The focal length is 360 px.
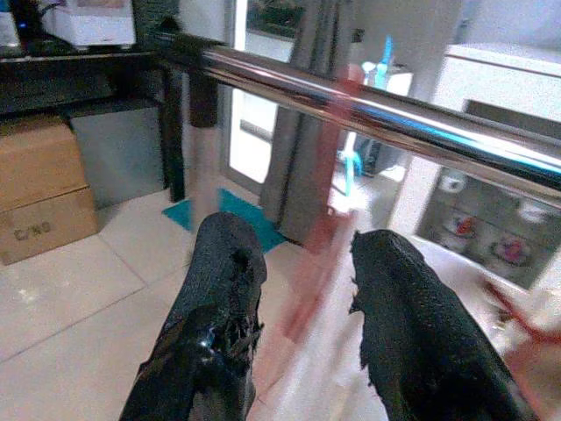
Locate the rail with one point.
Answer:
(368,105)

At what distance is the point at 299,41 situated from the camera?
3.318 feet

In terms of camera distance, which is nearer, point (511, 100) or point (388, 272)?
point (388, 272)

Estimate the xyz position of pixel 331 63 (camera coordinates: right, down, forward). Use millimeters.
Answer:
(138, -407, 989)

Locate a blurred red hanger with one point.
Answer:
(323, 238)

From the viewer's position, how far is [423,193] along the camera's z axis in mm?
766

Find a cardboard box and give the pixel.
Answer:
(43, 189)

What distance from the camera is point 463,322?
0.207ft

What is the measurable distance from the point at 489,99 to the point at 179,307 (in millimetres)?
678

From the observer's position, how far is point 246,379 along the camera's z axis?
0.066 metres

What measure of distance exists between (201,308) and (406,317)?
3.9 centimetres

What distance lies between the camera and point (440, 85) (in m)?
0.640

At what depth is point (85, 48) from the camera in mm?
1104

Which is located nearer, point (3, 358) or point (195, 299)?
point (195, 299)

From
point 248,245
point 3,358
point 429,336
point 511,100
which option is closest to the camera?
point 429,336

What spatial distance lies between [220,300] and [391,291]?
0.117 feet

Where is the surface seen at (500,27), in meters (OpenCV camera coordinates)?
(0.533, -0.444, 0.863)

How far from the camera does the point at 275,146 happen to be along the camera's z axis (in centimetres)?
123.2

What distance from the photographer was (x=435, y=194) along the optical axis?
763mm

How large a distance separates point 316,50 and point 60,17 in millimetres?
802
